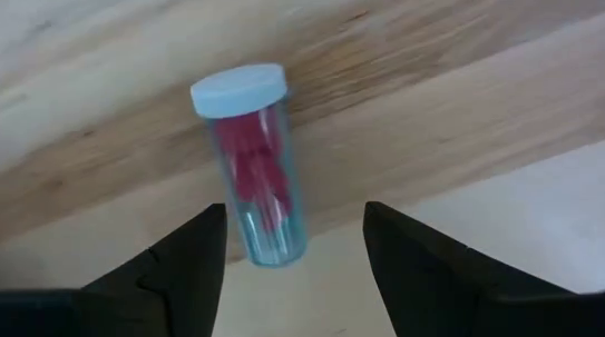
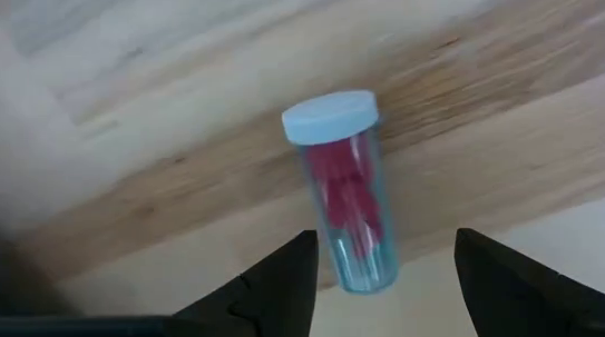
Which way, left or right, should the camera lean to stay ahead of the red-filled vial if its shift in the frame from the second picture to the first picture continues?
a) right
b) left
b) left
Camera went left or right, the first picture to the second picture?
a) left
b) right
a) left
